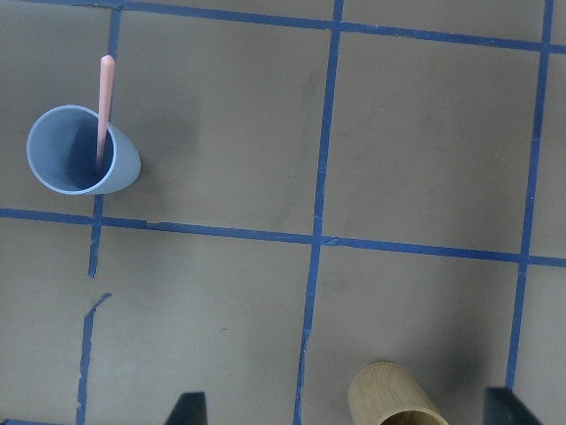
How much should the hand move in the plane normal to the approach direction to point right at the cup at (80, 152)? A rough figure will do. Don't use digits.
Left ten inches, then up five inches
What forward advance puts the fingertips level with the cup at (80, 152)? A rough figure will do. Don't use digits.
Thirteen inches
